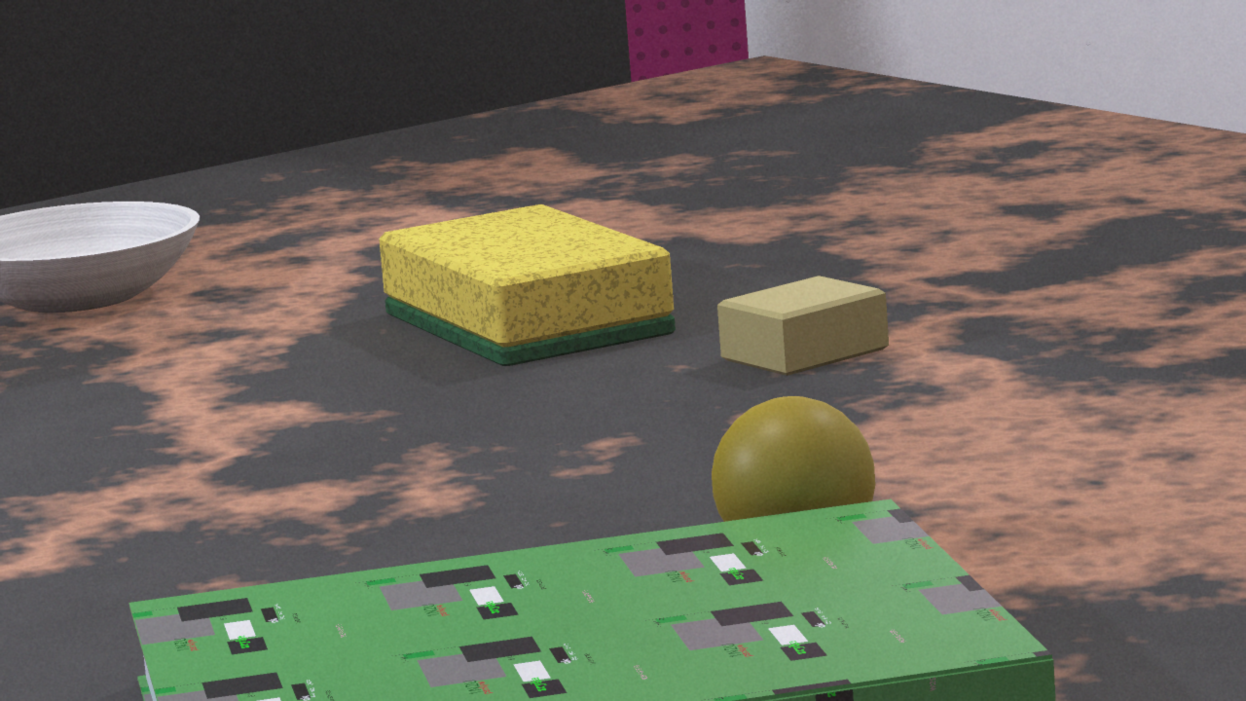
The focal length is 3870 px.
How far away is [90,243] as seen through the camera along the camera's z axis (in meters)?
1.410

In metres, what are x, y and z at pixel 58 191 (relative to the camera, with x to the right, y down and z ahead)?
(-0.250, -0.071, 1.713)

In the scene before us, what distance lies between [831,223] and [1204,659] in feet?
1.665

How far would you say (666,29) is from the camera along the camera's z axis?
13.675 ft

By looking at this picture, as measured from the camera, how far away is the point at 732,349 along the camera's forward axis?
1.215 metres

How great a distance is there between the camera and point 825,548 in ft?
3.126

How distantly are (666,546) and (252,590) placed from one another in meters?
0.103

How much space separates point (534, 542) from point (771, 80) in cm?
67.2

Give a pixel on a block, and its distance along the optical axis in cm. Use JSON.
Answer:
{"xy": [803, 325], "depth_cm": 119.6}

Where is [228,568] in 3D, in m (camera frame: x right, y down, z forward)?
(-0.107, 0.059, 1.045)

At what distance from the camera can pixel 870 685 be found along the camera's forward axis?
33.66 inches

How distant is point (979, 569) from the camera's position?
0.993 metres

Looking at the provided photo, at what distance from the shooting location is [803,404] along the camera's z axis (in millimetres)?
1001

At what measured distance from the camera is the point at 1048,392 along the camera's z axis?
1154 mm

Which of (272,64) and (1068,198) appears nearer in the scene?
(1068,198)

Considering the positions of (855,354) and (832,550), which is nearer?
(832,550)

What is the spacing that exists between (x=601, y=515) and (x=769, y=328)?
0.491ft

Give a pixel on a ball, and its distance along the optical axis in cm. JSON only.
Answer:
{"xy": [790, 461], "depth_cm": 98.9}

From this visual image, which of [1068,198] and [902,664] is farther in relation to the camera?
[1068,198]
